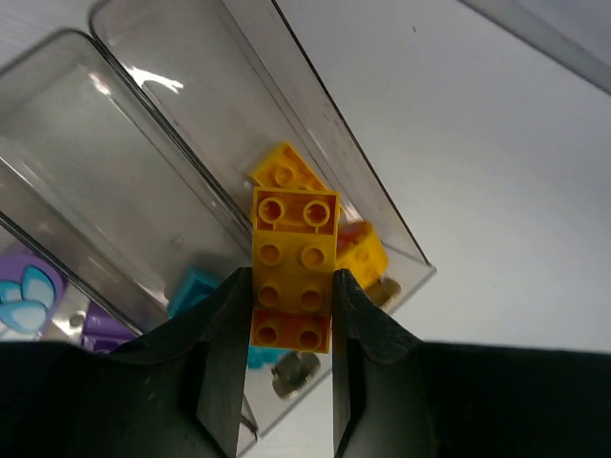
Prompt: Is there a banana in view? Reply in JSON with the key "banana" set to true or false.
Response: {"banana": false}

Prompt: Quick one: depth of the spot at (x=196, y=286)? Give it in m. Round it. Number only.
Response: 0.23

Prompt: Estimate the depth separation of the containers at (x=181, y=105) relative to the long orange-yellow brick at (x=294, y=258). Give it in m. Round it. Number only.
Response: 0.09

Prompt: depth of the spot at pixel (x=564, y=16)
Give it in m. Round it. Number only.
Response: 0.32

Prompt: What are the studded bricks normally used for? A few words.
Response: building toy models

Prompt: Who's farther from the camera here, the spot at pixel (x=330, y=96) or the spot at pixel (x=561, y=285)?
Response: spot at pixel (x=561, y=285)

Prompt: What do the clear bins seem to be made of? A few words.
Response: transparent plastic

